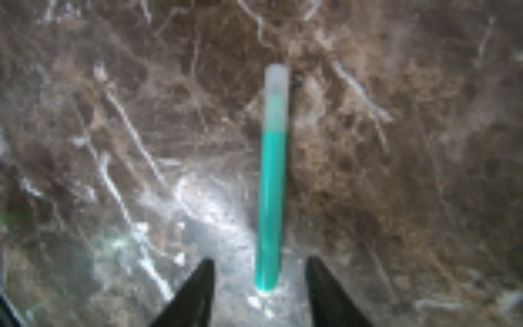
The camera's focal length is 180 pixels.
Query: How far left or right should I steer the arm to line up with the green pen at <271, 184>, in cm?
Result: 0.6 to the right
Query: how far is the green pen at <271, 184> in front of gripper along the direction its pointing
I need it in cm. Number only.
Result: 3.3
